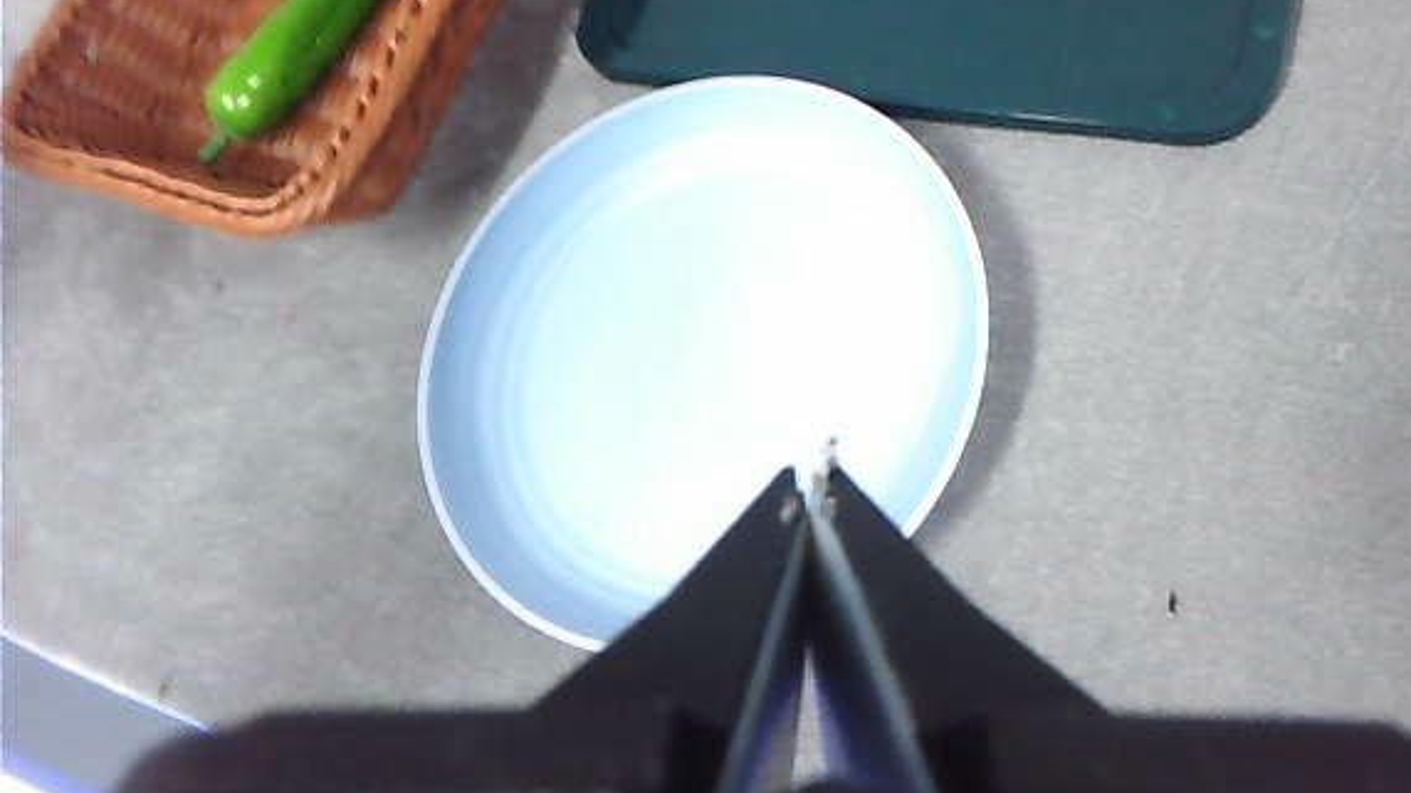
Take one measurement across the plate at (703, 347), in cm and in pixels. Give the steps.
Actual size ≈ 19.8 cm
Opposite edges: (419, 444), (977, 242)
Size in pixels = sqrt((977 - 419)^2 + (444 - 242)^2) = 593 px
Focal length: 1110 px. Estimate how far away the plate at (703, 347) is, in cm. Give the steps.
Distance = focal length * actual size / size in pixels = 1110 * 19.8 / 593 = 37.1 cm
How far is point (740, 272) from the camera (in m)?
0.397
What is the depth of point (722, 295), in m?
0.395
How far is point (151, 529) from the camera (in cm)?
42.9
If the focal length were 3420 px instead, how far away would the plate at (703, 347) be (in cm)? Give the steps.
Distance = focal length * actual size / size in pixels = 3420 * 19.8 / 593 = 114.2 cm
